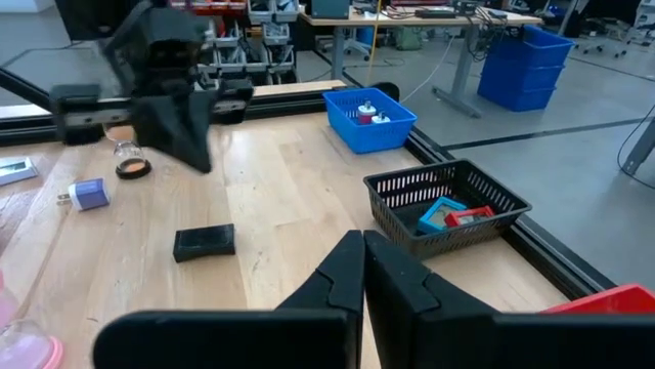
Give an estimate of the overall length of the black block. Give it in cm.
6.2 centimeters
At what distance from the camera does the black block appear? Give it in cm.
34.6 centimeters
